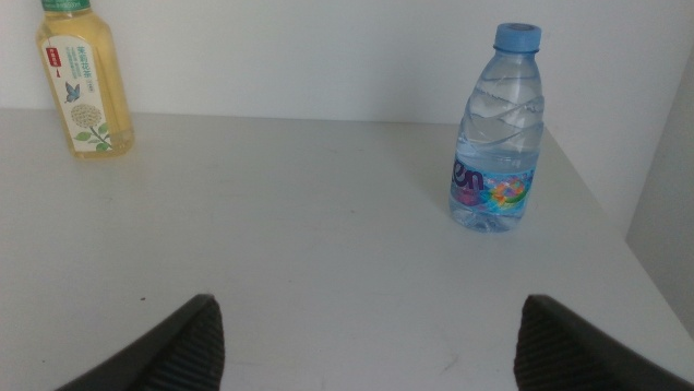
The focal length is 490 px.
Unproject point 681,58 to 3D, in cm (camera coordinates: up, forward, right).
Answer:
(15.4, 55.5, 37.6)

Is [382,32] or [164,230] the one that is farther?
[382,32]

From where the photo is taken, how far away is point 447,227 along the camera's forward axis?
0.44 metres

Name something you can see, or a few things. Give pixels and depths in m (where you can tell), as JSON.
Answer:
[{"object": "pale-yellow tea bottle", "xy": [85, 81], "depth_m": 0.484}, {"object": "clear blue-capped water bottle", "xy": [497, 135]}]

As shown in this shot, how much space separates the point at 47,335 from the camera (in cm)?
32.6

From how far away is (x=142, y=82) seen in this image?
62.7 centimetres

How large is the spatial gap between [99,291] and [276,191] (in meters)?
0.18

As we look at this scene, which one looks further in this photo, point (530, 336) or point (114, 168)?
point (114, 168)

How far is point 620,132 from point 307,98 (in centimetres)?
38.8

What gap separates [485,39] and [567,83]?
0.11 meters

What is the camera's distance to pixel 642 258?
64.2 cm

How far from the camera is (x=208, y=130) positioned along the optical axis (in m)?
0.61

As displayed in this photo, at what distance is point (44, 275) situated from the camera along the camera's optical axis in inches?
14.79

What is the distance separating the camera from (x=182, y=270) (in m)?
0.38

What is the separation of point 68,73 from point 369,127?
335 mm

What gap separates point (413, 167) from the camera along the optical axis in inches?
21.25

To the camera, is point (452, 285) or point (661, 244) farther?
point (661, 244)

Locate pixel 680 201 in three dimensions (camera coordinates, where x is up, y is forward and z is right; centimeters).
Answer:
(-0.7, 57.0, 38.3)
